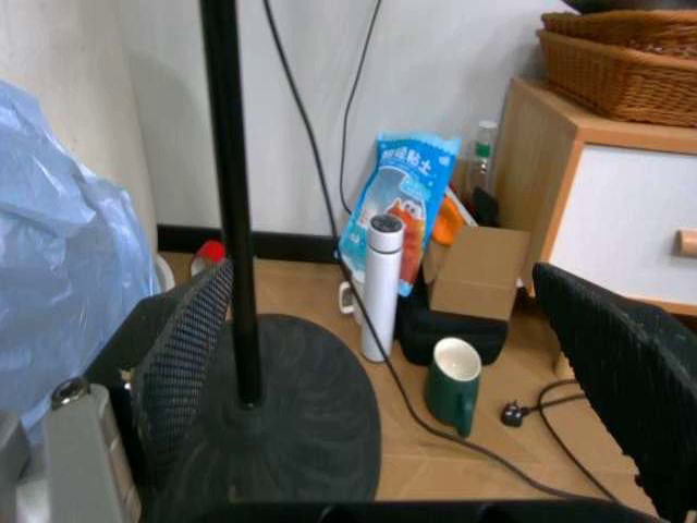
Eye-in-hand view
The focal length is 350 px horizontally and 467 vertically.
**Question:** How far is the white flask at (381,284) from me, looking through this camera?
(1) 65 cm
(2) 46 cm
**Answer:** (1)

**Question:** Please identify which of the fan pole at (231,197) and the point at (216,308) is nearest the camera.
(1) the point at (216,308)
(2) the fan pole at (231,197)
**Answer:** (1)

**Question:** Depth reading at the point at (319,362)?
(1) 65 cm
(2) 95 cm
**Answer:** (1)

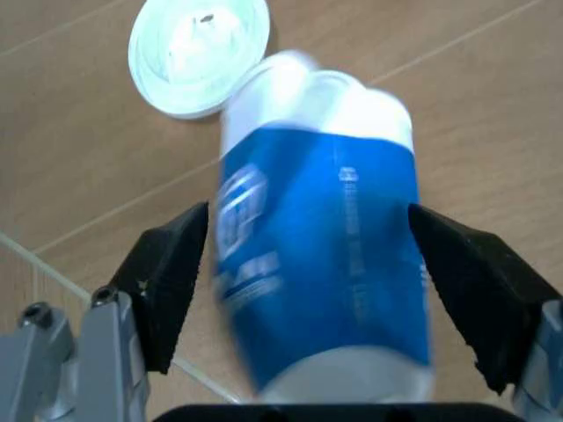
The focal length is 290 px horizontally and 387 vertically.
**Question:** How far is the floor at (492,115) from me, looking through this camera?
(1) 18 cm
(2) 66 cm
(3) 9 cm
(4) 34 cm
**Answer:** (1)

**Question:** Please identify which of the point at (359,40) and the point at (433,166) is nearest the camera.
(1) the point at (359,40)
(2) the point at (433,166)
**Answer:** (2)

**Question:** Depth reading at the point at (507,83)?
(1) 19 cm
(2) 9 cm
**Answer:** (1)

